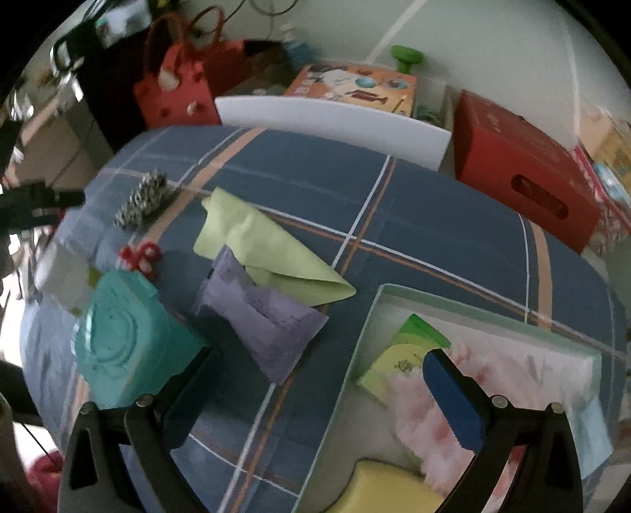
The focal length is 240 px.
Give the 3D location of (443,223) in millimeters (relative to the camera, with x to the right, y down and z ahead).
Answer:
(129, -58, 225)

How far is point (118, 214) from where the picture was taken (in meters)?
0.21

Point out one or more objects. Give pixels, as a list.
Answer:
- box (367, 316)

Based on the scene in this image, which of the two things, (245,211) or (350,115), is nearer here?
(245,211)

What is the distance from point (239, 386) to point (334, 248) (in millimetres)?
139

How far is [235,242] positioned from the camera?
21.0cm

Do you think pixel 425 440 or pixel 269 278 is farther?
pixel 269 278

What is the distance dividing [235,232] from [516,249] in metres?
0.30

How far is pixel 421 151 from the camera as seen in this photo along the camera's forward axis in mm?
289

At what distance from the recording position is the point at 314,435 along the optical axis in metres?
0.15

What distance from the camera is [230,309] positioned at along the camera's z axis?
0.16m

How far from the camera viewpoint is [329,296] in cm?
19.1

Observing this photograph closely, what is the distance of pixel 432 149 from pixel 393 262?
205 mm

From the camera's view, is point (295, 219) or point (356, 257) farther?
point (295, 219)

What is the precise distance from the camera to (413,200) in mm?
239

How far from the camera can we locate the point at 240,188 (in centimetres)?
25.2

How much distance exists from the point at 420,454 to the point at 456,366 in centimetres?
5.7

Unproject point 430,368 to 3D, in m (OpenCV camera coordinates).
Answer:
(0.050, 0.041, 0.096)
